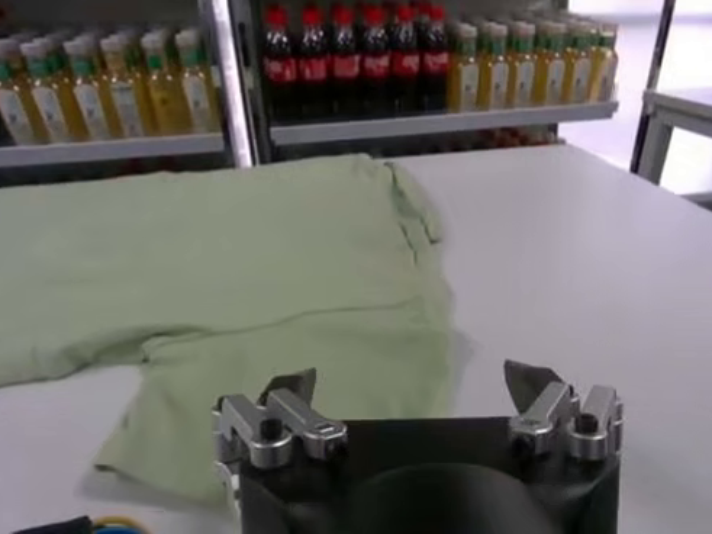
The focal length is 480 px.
From the lens, the spot at x=701, y=433 is about 0.233 metres away.
From the lens, the spot at x=80, y=169 is about 1.324 metres away.
From the lens, the spot at x=321, y=48 is about 1.076 metres away.
From the lens, the spot at x=524, y=244 is about 0.418 metres away.
From the lens, the spot at x=295, y=209 is about 0.505 metres away.
From the lens, the spot at x=186, y=47 is about 1.043 metres away.
From where the picture was taken, the spot at x=635, y=289 is about 0.347 metres away.
